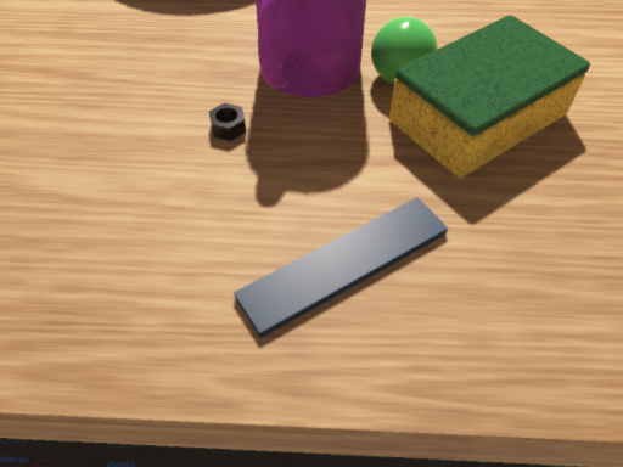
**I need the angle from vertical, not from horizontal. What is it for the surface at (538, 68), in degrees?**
around 90°

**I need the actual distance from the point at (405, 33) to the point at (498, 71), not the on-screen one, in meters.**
around 0.06 m

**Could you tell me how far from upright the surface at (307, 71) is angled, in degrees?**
around 0°

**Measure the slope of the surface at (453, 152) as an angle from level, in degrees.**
around 90°

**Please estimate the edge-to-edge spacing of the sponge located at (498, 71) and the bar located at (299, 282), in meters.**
around 0.03 m

